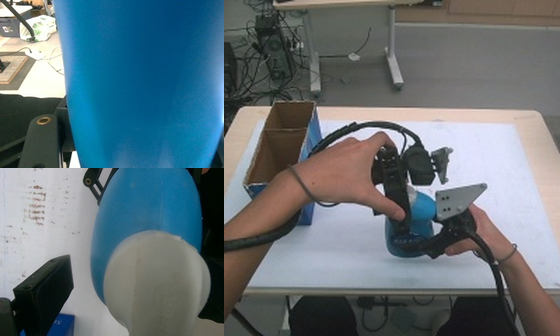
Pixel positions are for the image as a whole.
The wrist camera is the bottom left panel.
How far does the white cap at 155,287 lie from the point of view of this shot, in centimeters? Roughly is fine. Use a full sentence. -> From the viewpoint of this photo, the white cap at 155,287 is 5cm away.
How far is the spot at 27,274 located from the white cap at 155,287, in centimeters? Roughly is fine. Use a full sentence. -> The straight-line distance between the spot at 27,274 and the white cap at 155,287 is 39cm.
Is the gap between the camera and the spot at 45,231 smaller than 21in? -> yes
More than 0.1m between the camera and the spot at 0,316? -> no
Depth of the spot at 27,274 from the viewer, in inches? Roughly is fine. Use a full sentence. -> The distance between the lens and the spot at 27,274 is 15in.
